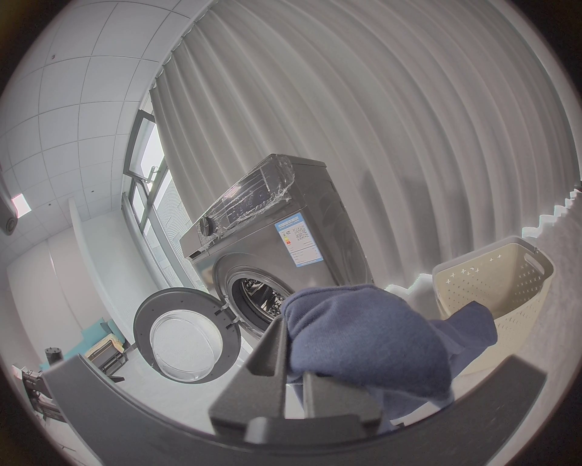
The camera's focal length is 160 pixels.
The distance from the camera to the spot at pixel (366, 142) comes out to 641 mm.
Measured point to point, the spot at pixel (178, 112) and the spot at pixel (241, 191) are 1441 mm apart.
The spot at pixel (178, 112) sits 971 mm from the camera.
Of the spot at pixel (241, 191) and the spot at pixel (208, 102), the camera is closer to the spot at pixel (241, 191).
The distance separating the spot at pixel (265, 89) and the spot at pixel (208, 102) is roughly 495 mm.
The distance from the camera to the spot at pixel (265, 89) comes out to 718 mm.
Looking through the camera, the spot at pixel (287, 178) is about 294 mm away.
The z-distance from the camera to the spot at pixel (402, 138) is 558 mm.
